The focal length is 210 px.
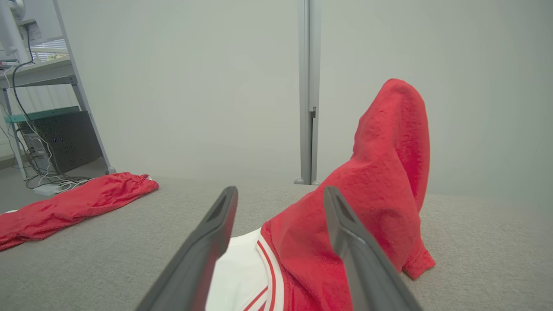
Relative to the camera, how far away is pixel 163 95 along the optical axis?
82.0 cm

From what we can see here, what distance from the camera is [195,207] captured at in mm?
388

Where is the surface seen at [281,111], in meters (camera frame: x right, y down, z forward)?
(0.016, -0.212, 0.723)

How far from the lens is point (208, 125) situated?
81.8cm

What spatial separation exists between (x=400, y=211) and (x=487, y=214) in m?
0.302

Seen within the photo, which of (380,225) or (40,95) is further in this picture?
(40,95)

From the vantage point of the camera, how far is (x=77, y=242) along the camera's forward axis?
0.313 metres

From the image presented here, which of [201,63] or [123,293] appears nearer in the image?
[123,293]

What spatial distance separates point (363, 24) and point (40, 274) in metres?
0.810

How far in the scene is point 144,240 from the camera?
30.5 centimetres

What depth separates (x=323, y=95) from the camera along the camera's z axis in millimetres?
654

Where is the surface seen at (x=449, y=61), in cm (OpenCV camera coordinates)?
(44.2, -28.5, 52.6)

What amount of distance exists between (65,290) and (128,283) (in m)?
0.077

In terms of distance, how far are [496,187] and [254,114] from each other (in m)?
0.773

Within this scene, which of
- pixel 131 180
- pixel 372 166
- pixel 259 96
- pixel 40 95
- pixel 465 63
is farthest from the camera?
pixel 40 95

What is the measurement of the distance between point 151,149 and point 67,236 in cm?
68.3

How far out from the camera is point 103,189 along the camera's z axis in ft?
1.403

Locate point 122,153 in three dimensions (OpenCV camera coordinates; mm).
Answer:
(-735, -93, 1001)

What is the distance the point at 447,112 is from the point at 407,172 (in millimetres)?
518

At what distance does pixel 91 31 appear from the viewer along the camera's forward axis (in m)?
0.792

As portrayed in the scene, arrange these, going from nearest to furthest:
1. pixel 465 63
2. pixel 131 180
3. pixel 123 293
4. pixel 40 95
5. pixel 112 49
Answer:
pixel 123 293 → pixel 131 180 → pixel 465 63 → pixel 112 49 → pixel 40 95

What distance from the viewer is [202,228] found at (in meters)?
0.079
